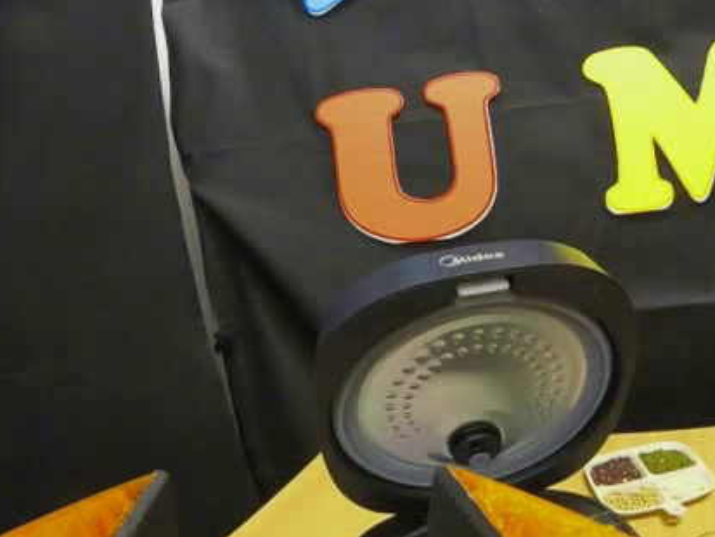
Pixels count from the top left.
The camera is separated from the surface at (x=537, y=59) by 76.7 centimeters.
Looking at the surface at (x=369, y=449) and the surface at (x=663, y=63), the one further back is the surface at (x=663, y=63).
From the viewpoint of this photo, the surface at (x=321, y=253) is 94.9 centimeters away.
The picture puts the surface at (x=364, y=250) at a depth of 92.5 centimeters.
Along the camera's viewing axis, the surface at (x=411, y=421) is 37.0 centimeters out.
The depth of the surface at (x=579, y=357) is 33.6 centimeters.
